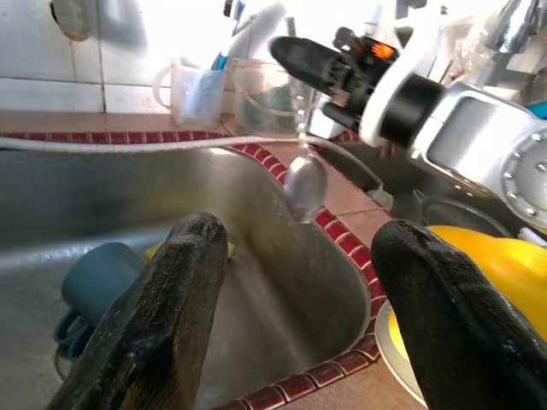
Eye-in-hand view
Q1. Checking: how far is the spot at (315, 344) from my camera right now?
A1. 356 millimetres.

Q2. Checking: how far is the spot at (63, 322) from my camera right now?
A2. 344 millimetres.

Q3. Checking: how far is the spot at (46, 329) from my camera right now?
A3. 347 millimetres.

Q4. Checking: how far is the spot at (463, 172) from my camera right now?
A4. 167 millimetres.

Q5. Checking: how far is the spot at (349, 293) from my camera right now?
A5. 304 millimetres.

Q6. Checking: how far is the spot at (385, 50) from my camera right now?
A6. 192 millimetres.

